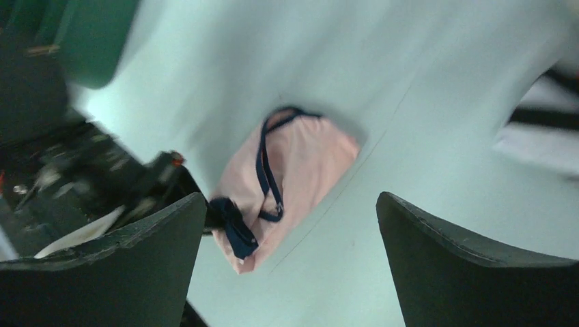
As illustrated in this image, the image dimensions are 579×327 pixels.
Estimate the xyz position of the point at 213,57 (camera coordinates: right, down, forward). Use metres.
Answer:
(-0.098, -0.134, 0.366)

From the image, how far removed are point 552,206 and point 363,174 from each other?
0.161 m

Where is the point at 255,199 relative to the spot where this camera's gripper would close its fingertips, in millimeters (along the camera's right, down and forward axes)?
(-38, 19, 154)

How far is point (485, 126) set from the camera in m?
0.273

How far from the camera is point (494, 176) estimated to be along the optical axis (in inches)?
10.43

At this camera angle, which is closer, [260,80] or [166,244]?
[166,244]

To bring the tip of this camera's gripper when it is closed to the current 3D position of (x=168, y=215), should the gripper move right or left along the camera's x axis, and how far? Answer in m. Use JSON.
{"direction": "left", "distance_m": 0.045}

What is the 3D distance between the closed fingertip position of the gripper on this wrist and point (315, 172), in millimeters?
162

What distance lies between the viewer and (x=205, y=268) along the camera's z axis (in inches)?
12.96

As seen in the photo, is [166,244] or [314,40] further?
[314,40]

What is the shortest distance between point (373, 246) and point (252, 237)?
12.0cm

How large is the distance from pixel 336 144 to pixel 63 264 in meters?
0.268

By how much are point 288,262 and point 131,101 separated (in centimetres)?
29.5

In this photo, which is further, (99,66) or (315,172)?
(99,66)

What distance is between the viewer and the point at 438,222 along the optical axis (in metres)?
0.101

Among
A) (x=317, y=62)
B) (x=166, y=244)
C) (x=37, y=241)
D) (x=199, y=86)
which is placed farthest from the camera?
(x=37, y=241)

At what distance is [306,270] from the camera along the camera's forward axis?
0.981ft

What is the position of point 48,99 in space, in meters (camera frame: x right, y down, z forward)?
(-0.135, -0.036, 0.161)

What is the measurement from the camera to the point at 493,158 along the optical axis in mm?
267

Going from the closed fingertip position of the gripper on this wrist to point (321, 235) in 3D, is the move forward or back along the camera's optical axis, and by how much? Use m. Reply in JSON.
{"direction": "forward", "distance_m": 0.151}

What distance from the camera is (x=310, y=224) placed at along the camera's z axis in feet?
0.999

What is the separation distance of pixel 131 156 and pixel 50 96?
8.1 cm

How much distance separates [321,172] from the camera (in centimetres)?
30.7

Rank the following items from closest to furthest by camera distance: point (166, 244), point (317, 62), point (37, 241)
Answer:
point (166, 244) → point (317, 62) → point (37, 241)

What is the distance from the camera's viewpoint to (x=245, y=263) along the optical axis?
0.298 metres

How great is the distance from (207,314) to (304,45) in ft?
1.053

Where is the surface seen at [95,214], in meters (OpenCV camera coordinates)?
(-0.146, 0.037, 0.216)
